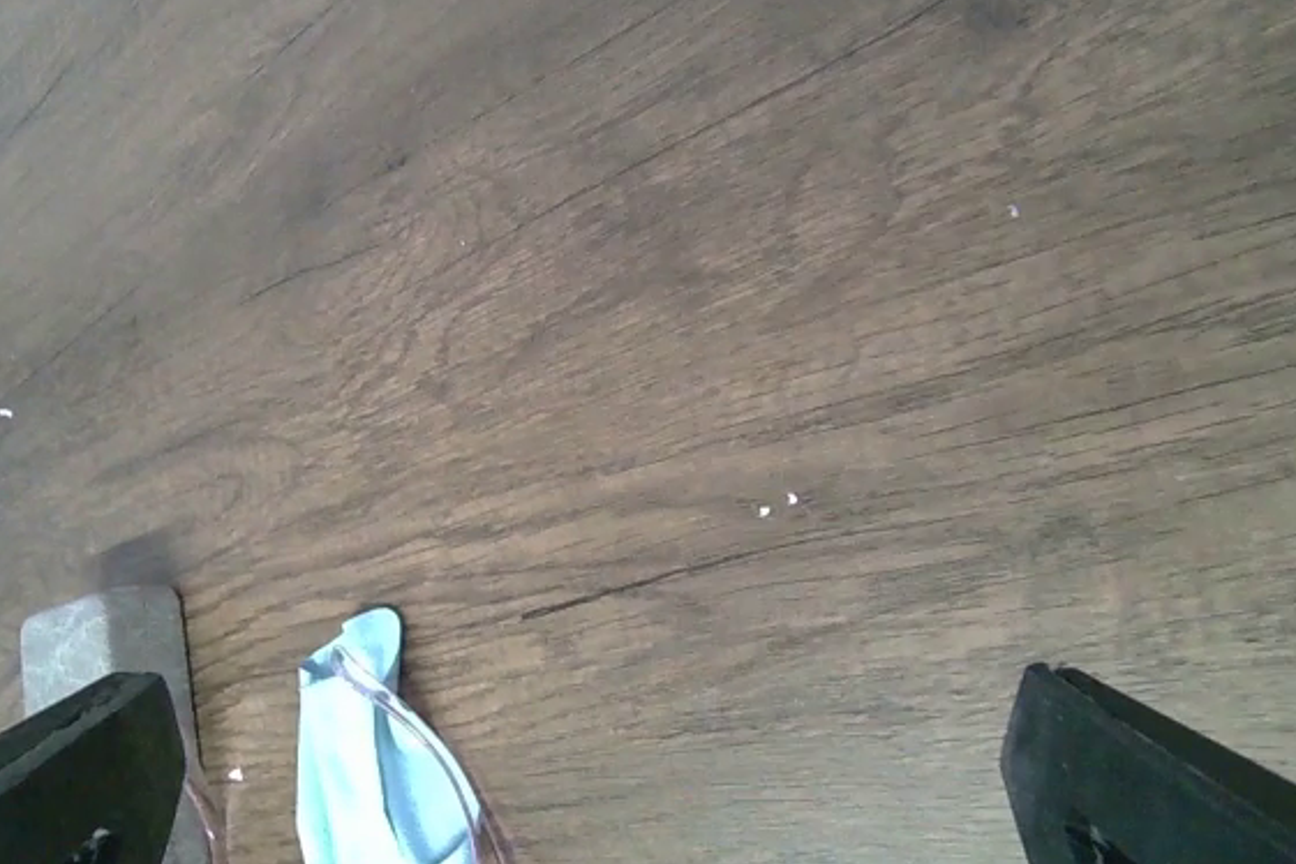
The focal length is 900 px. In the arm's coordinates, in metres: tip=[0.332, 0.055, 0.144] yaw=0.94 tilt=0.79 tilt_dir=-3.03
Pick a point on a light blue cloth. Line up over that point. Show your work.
Light blue cloth: pixel (380, 814)
Spot straight below the gripper: (918, 608)
Offset right in the picture ≈ -0.166 m
Offset up in the picture ≈ -0.076 m
Picture right, in the arm's axes = (cos(yaw), sin(yaw)) = (cos(0.94), sin(0.94)) = (0.590, 0.808)
Picture up, in the arm's axes = (-sin(yaw), cos(yaw)) = (-0.808, 0.590)
Move = offset right × picture right + offset up × picture up = -0.166 × (0.590, 0.808) + (-0.076) × (-0.808, 0.590) = (-0.037, -0.179) m
Goal = tip + move = (0.332, 0.055) + (-0.037, -0.179) = (0.295, -0.124) m
Distance to move = √((-0.037)² + (-0.179)²) = 0.183 m
Already lined up (within 0.02 m)? 0.183 ≥ 0.02, so no
